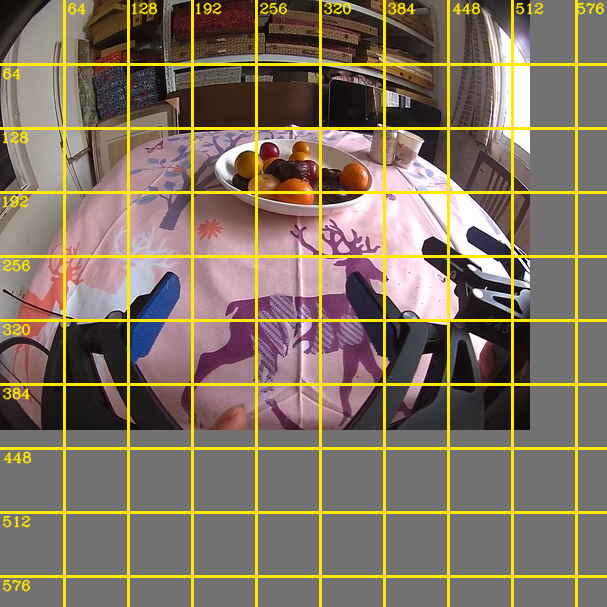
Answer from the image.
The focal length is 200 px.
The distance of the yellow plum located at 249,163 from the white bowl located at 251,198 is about 5.6 centimetres.
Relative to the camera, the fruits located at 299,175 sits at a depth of 25.1 centimetres.
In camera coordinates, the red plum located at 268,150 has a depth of 36.3 centimetres.
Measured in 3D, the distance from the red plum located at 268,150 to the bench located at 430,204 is 32.9 centimetres.
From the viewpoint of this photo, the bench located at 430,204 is 28.6 centimetres away.
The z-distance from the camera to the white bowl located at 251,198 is 23.5 centimetres.
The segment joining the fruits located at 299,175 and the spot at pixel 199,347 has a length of 21.9 centimetres.
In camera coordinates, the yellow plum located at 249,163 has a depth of 26.2 centimetres.
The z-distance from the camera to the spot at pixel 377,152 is 40.9 centimetres.
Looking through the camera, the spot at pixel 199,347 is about 13.5 centimetres away.
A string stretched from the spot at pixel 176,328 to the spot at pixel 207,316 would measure 3.2 centimetres.
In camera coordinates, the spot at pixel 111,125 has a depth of 91.2 centimetres.
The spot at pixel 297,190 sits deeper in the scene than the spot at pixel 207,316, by 7.2 centimetres.
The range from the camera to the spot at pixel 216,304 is 16.9 centimetres.
